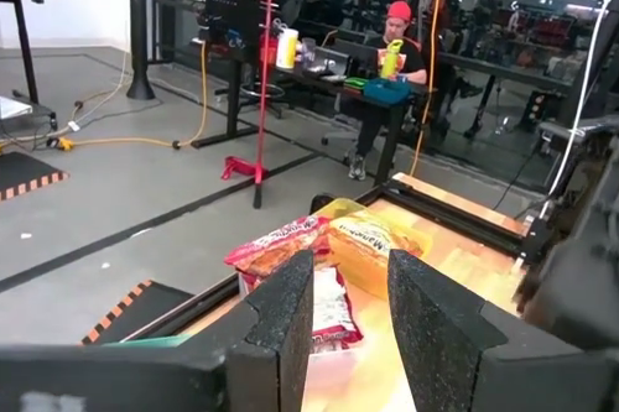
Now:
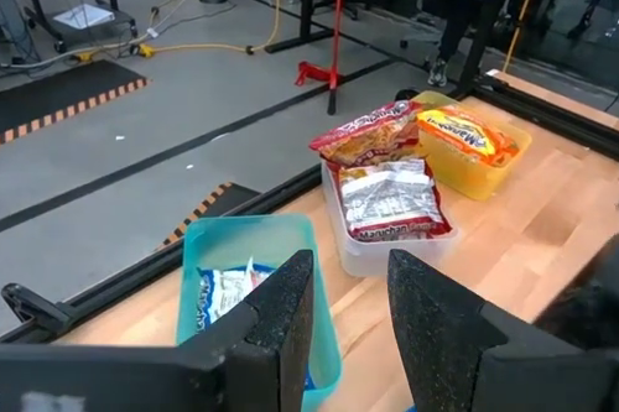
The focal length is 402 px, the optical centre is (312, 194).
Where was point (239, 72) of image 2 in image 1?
[164, 166]
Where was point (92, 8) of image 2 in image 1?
[7, 100]
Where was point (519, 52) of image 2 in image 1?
[426, 149]
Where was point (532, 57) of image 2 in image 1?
[438, 153]
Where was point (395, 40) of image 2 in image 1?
[317, 137]
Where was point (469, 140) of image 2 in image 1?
[377, 245]
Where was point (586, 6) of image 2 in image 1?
[475, 111]
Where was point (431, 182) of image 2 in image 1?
[343, 290]
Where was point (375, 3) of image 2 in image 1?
[298, 103]
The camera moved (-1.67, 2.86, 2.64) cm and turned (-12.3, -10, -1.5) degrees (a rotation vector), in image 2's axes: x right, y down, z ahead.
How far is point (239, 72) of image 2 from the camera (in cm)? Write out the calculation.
In image 1: (164, 166)
Lens distortion: small
Without the rotation = (164, 166) rotated by (12.3, 10, 1.5) degrees = (238, 77)
Shift in y = 77 − 72 = 5 px, too small to triangulate
Depth ≈ 255.5 cm
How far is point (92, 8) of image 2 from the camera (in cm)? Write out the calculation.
In image 1: (7, 100)
Lens distortion: small
Without the rotation = (7, 100) rotated by (12.3, 10, 1.5) degrees = (92, 12)
Shift in y = 12 − 8 = 4 px, too small to triangulate
Depth ≈ 270.3 cm
